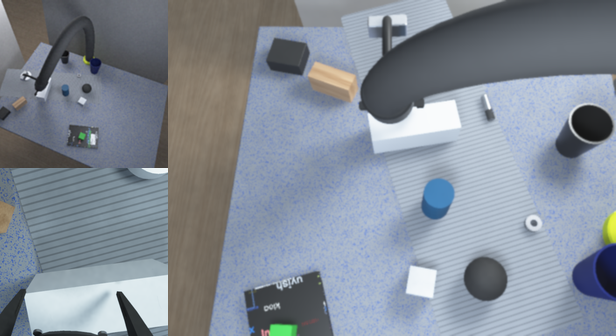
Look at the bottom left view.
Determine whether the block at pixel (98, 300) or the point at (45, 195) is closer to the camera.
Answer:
the block at pixel (98, 300)
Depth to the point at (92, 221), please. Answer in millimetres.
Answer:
185 mm
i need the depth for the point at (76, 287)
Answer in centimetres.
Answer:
13.8 cm
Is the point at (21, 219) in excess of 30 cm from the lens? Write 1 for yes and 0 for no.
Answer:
0
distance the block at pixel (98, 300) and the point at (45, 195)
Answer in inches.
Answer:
5.2 in
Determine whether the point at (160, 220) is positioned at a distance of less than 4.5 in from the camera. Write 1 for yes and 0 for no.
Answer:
0
